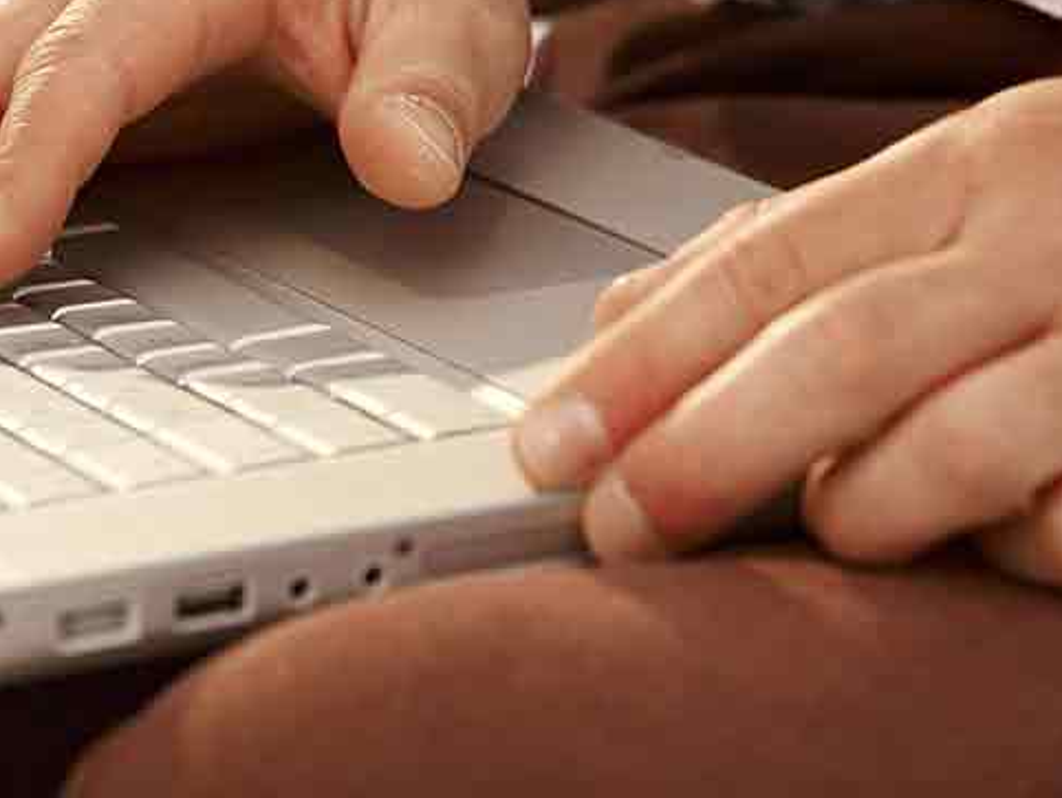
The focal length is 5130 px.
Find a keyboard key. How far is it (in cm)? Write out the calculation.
Location: (307, 419)
Opposite edges: (206, 391), (399, 441)
Size in pixels = √((399 − 206)² + (441 − 391)²) = 199 px
Actual size ≈ 3.6 cm
Distance = focal length × actual size / size in pixels = 5130 × 3.6 / 199 = 92.8 cm
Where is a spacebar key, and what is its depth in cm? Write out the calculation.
Location: (177, 285)
Opposite edges: (62, 243), (296, 327)
Size in pixels = √((296 − 62)² + (327 − 243)²) = 249 px
Actual size ≈ 4.9 cm
Distance = focal length × actual size / size in pixels = 5130 × 4.9 / 249 = 101.0 cm
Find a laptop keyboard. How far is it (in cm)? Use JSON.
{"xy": [16, 360], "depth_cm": 95.7}
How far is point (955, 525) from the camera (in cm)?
86.9
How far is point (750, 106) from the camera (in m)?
1.185
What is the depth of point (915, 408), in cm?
87.4
